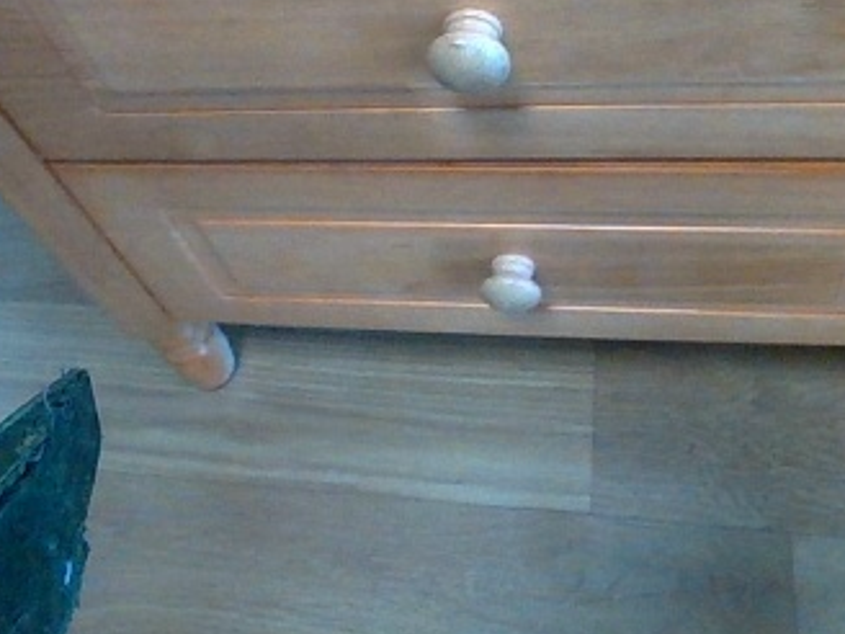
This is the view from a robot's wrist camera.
> The gripper needs to line up with the pulled-out drawer located at (624, 251); what side-to-side move does that take in centimeters?
right by 7.7 cm
> How far to go forward till I'm level with the round knob located at (470, 57) in centimeters?
approximately 20.4 cm
> What is the projected distance from the fingertips to the pulled-out drawer located at (624, 251) along the approach direction in centimeters?
approximately 27.6 cm
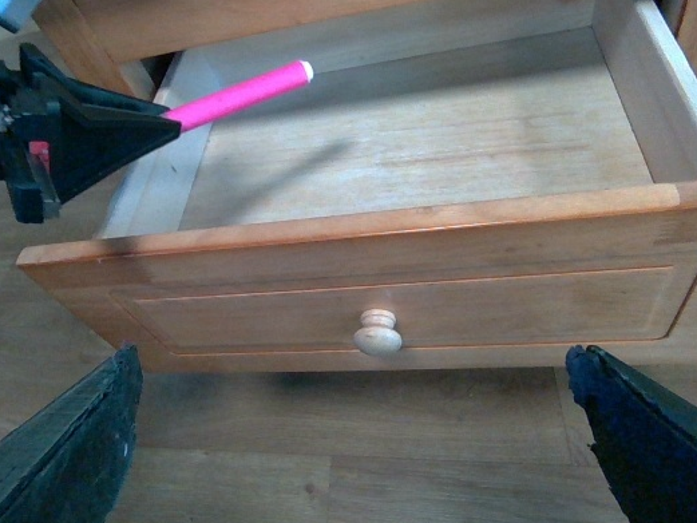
> The gripper needs to line up with the round knob located at (377, 339); what side-to-side move does that take in centimeters?
right by 2.8 cm
> How far to go forward till I'm level with the round knob located at (377, 339) in centimeters?
approximately 13.1 cm
> What is the projected distance from the fingertips to the drawer located at (496, 169) along the approach direction in centimeters?
approximately 26.3 cm
